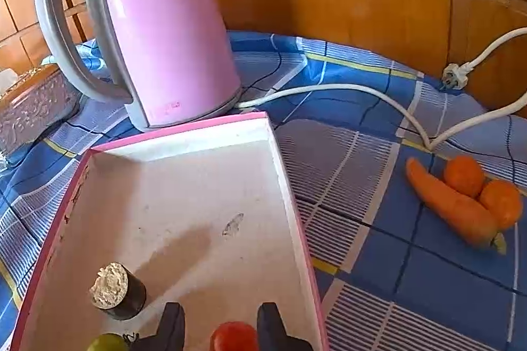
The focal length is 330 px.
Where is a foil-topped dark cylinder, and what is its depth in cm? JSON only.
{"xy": [116, 290], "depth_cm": 19.3}
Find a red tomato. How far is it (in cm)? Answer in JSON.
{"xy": [235, 347], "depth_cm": 15.7}
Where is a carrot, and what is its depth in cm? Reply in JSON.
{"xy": [451, 205], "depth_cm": 19.8}
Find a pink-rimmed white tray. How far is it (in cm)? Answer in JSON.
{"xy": [174, 183], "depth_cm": 28.7}
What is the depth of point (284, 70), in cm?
40.2
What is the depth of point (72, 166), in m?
0.37
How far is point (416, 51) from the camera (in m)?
0.32
